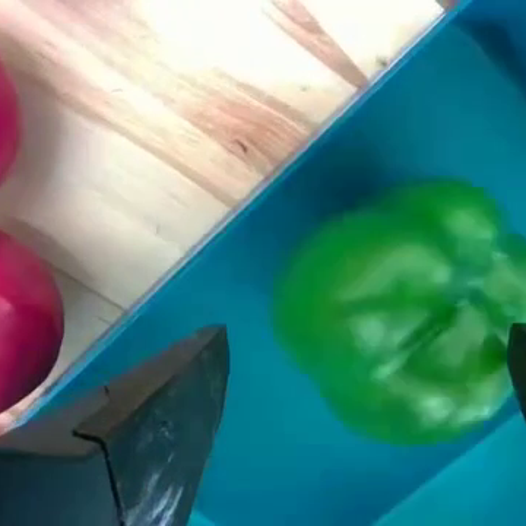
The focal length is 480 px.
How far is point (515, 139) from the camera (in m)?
0.185
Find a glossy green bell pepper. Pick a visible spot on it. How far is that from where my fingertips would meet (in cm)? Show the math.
Where the fingertips would meet: at (372, 346), depth ≈ 10.9 cm
Glossy green bell pepper: at (412, 279), depth ≈ 13.0 cm
Forward = object depth - fingertip depth = 13.0 - 10.9 = 2.1 cm
Right of the fingertips ≈ 1.3 cm
Down from the fingertips ≈ -1.4 cm
Distance = √(forward² + right² + down²) = √(2.1² + 1.3² + (-1.4)²) = 2.8 cm
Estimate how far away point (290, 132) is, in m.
0.178
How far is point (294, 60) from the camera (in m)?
0.169
